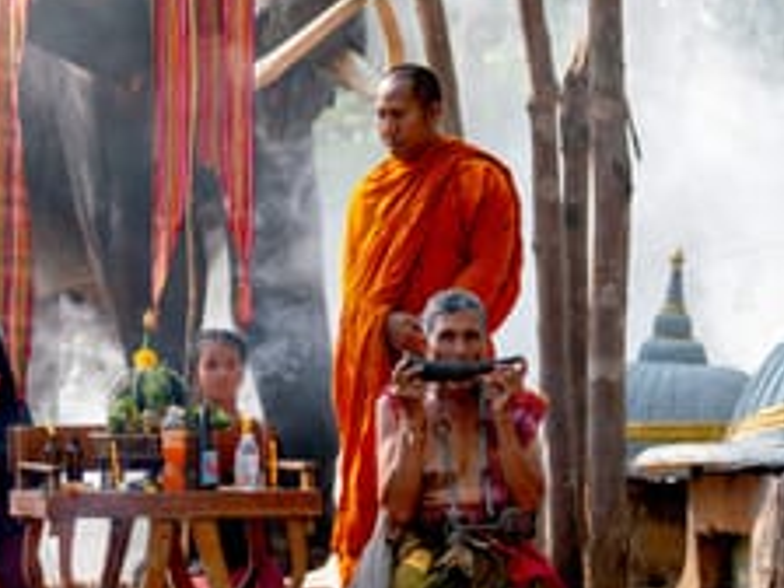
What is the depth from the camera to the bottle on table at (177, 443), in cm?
1026.2
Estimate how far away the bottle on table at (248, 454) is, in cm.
1050.0
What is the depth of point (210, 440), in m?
10.48
